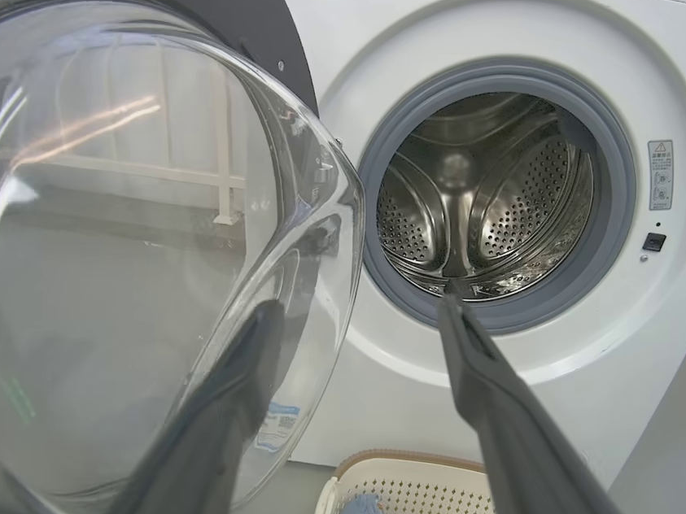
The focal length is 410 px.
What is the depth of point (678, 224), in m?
0.450
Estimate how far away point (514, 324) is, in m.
0.517
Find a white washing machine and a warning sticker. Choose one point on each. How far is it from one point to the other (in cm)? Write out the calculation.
White washing machine: at (653, 51), depth ≈ 37.9 cm
Warning sticker: at (660, 147), depth ≈ 41.9 cm
Difference in the image plane ≈ 9.0 cm
Depth difference = 41.9 - 37.9 = 4.0 cm
Distance = √(difference in the image plane² + depth difference²) = √(9.0² + 4.0²) = 9.8 cm
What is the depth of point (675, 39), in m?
0.369
